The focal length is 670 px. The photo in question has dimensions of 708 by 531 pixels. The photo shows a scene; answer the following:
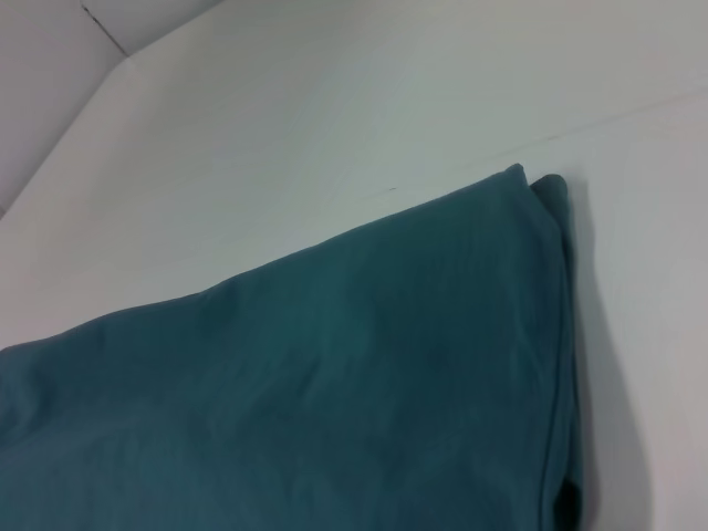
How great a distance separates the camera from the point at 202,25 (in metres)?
1.027

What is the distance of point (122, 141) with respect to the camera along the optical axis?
880 millimetres

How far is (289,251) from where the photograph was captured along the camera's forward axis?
47.9 centimetres

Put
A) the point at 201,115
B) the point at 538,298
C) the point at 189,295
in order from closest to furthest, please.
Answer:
the point at 538,298 → the point at 189,295 → the point at 201,115

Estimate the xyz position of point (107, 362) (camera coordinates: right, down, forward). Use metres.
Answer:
(-0.193, 0.072, 0.516)

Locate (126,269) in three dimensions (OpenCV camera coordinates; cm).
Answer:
(-21.3, 0.1, 61.5)

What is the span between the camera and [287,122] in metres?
0.628

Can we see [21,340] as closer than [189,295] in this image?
No

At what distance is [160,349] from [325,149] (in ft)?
0.666

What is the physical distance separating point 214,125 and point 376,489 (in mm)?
525

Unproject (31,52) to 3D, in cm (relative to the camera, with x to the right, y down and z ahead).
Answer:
(-51.3, -33.7, 105.6)

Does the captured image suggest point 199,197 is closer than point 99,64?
Yes

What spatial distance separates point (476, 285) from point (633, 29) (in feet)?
0.685

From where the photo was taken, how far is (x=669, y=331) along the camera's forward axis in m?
0.280

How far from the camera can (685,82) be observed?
36.9cm

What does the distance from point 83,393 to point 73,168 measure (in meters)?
0.514

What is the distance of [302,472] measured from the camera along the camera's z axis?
1.089ft

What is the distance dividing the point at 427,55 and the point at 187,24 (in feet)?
2.182

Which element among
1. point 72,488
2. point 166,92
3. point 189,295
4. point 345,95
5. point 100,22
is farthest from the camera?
point 100,22

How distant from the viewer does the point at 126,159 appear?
2.691 feet

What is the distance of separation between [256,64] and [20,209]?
419 millimetres

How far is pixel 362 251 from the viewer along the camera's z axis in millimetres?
427

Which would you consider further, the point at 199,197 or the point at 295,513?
the point at 199,197
